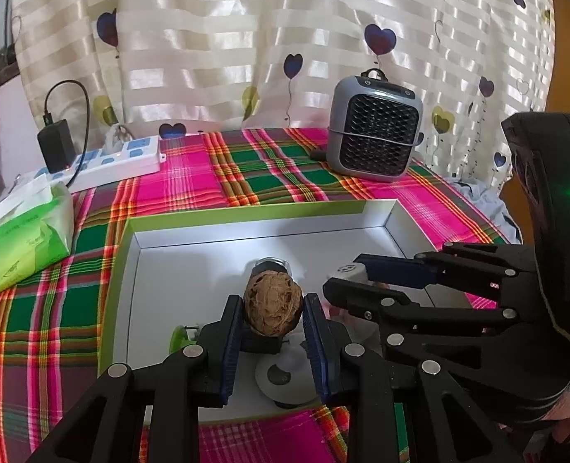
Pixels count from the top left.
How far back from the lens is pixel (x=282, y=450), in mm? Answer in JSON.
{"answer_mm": 102}
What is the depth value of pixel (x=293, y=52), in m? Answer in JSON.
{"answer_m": 0.327}
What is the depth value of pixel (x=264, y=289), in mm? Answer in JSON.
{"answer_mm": 111}
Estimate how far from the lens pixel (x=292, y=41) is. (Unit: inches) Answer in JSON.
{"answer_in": 12.3}
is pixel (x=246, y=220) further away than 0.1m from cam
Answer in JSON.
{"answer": true}
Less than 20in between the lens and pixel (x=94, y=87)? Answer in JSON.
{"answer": true}
